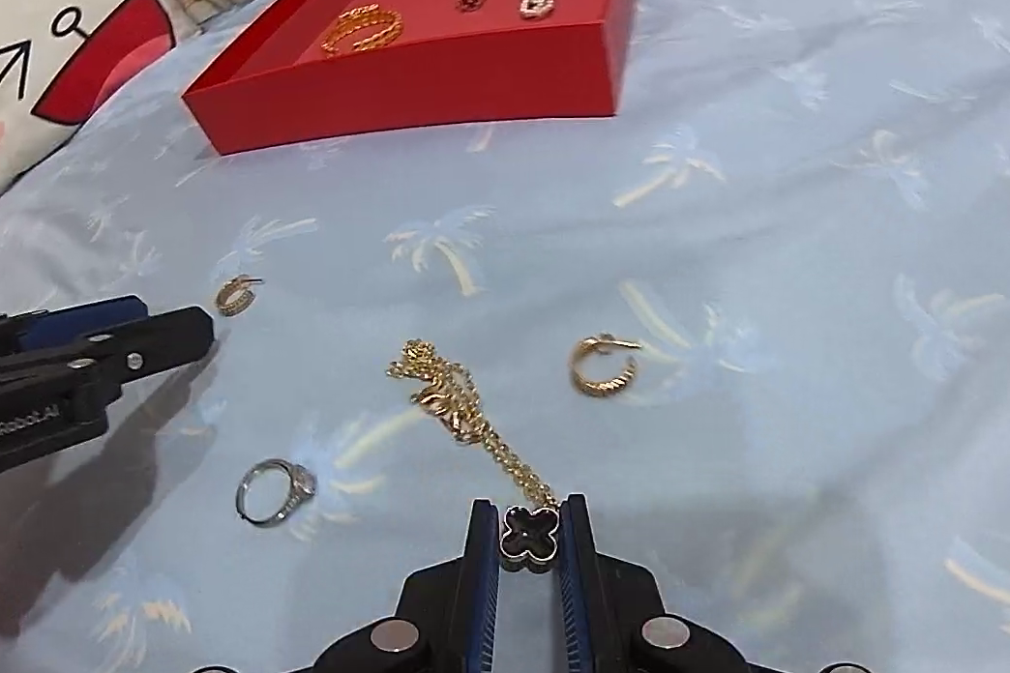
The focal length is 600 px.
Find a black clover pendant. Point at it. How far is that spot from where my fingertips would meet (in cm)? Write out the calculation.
Where the fingertips would meet: at (536, 537), depth ≈ 12.9 cm
Black clover pendant: at (529, 532), depth ≈ 13.1 cm
Ahead = object depth − fingertip depth = 13.1 − 12.9 = 0.2 cm
Right of the fingertips ≈ -0.2 cm
Down from the fingertips ≈ -0.1 cm
Total distance = √(ahead² + right² + down²) = √(0.2² + (-0.2)² + (-0.1)²) = 0.3 cm
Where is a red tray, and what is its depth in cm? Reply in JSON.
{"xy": [455, 65], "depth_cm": 24.1}
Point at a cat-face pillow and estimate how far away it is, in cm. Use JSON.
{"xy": [62, 56], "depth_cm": 41.8}
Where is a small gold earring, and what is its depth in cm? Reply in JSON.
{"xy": [605, 344], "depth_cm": 16.7}
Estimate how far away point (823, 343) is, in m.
0.155
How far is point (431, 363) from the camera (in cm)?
17.4
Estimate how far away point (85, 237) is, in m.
0.293
